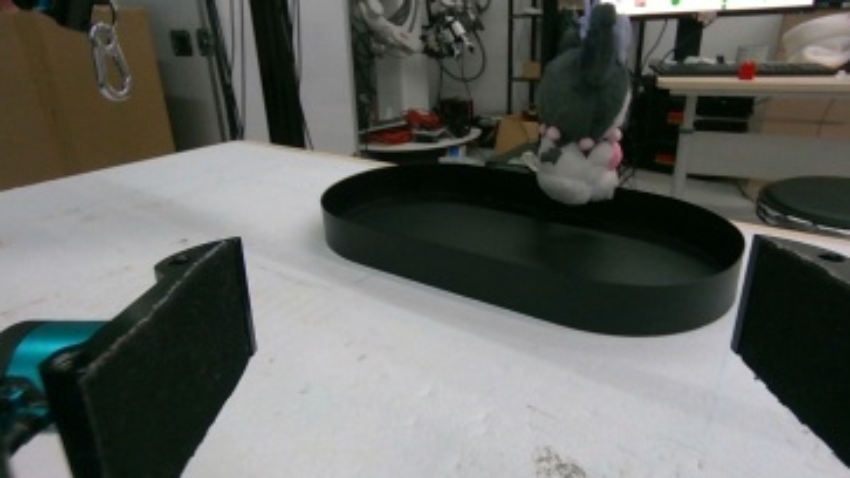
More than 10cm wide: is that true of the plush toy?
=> Nope.
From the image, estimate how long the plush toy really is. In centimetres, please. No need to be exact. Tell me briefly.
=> The maximum extent of the plush toy is roughly 11cm.
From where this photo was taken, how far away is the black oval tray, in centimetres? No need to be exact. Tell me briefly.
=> From where the picture was taken, the black oval tray is about 33cm away.
